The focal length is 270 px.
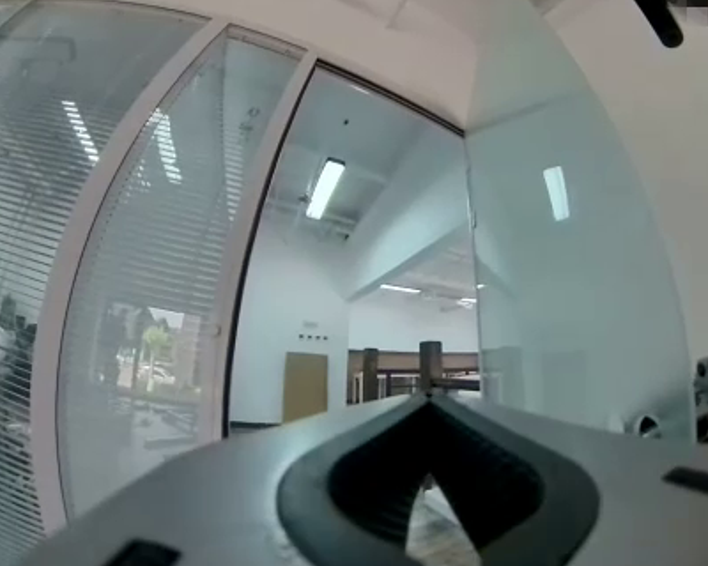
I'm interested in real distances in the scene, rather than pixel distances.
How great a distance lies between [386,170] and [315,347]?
111.65 inches

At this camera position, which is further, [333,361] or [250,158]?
[333,361]

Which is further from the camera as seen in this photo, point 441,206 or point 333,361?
point 333,361

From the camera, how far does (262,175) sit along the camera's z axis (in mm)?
814

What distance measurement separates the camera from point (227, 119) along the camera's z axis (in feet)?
2.681

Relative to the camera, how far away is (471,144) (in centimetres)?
121.4

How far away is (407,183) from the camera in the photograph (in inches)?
116.76

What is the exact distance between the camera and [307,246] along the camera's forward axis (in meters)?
4.616

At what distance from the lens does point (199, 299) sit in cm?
69.5

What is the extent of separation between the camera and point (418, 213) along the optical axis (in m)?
2.638

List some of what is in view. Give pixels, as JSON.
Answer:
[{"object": "door", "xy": [565, 289]}]

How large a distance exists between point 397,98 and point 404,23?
900mm

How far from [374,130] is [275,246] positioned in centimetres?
243.8

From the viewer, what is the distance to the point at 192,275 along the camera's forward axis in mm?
702

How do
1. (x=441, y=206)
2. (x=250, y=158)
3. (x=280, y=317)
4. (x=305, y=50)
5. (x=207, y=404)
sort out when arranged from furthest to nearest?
(x=280, y=317) > (x=441, y=206) > (x=305, y=50) > (x=250, y=158) > (x=207, y=404)

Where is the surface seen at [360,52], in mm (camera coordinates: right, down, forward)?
(-40, -1156, 1102)

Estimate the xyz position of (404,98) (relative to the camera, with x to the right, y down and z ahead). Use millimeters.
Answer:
(204, -916, 1137)

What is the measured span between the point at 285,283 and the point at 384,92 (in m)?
3.549
